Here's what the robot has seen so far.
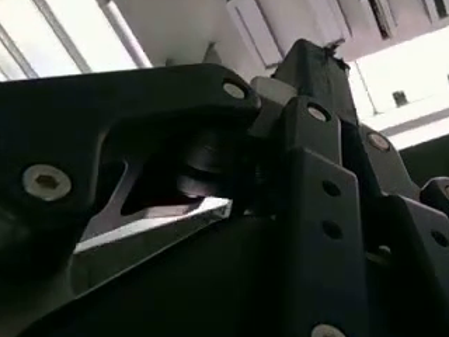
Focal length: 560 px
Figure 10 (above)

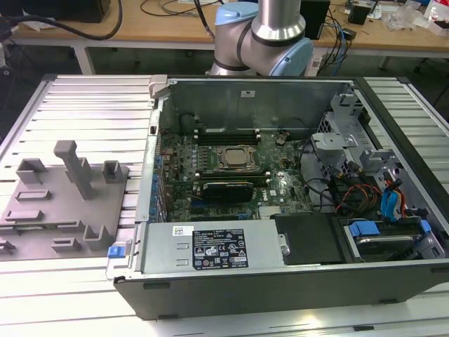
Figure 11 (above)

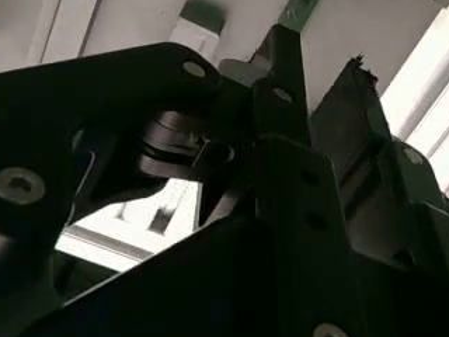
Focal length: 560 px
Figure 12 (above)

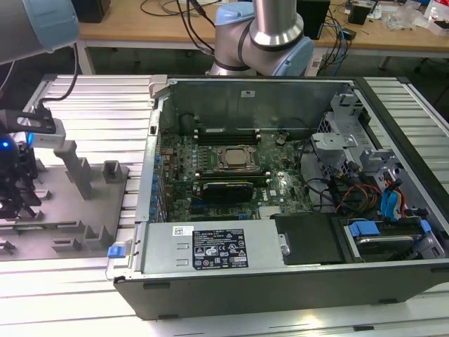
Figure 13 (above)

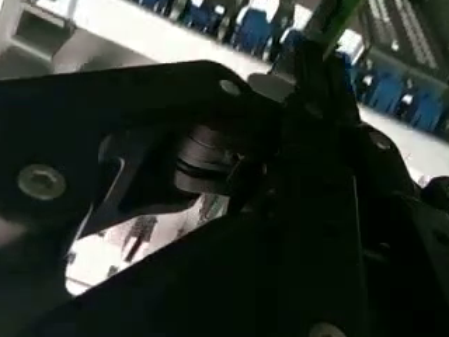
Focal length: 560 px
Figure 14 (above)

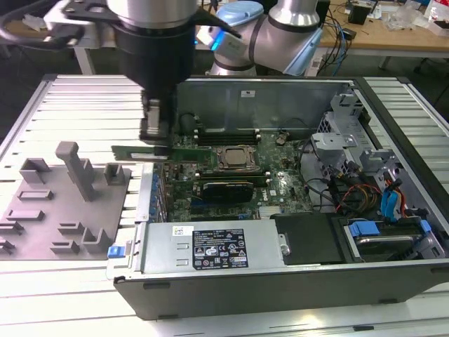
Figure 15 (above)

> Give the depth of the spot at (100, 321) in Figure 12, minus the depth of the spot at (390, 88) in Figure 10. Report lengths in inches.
-12.5
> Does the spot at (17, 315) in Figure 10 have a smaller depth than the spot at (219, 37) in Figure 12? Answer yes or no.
yes
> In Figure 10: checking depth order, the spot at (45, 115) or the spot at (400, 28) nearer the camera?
spot at (45, 115)
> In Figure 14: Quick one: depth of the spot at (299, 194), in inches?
3.5
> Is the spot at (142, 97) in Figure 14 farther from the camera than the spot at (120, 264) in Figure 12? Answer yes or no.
no
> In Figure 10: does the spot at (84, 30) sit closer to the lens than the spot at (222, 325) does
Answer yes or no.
no
